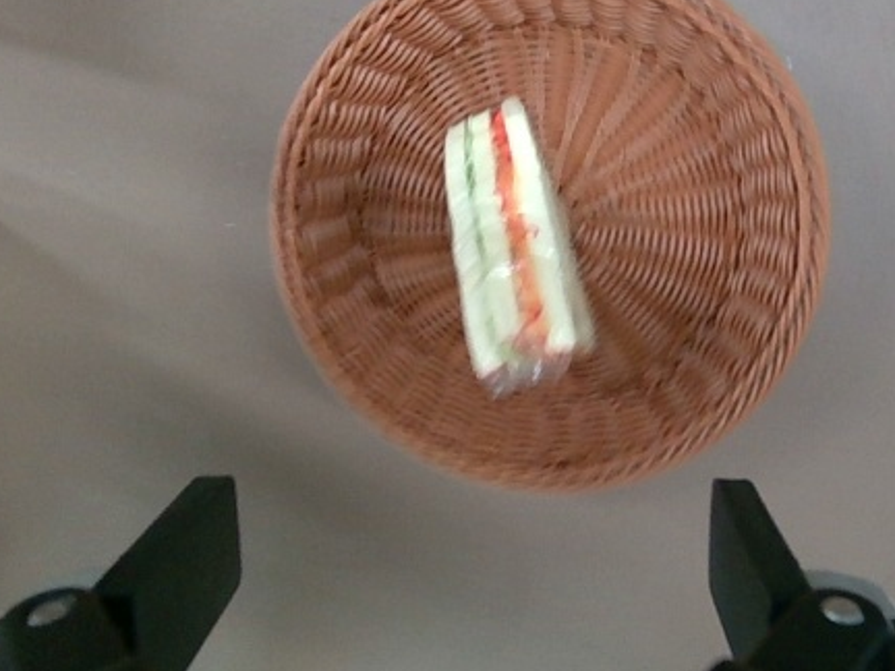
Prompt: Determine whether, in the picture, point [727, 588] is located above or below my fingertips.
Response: Below.

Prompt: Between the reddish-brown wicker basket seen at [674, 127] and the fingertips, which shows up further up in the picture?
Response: The reddish-brown wicker basket seen at [674, 127].

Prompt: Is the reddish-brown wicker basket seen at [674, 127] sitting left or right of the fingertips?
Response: Right.

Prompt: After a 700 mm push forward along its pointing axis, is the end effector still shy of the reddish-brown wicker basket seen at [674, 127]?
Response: no

